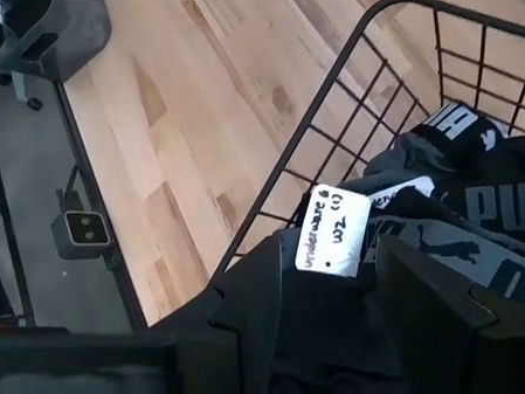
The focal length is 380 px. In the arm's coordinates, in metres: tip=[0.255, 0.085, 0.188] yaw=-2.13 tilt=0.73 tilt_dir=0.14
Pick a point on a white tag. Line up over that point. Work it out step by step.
White tag: pixel (333, 226)
Where the gripper would land: (446, 251)
Error right in the picture ~ -0.044 m
Error up in the picture ~ 0.014 m
Picture right, in the arm's axes = (cos(yaw), sin(yaw)) = (cos(-2.13), sin(-2.13)) = (-0.531, -0.848)
Picture up, in the arm's axes = (-sin(yaw), cos(yaw)) = (0.848, -0.531)
Move = error right * picture right + error up * picture up = -0.044 * (-0.531, -0.848) + 0.014 * (0.848, -0.531) = (0.035, 0.030) m
Goal = tip + move = (0.255, 0.085) + (0.035, 0.030) = (0.290, 0.115) m
Length of the move = sqrt(0.035**2 + 0.030**2) = 0.046 m
Already lined up (within 0.02 m)? 0.046 >= 0.02, so no
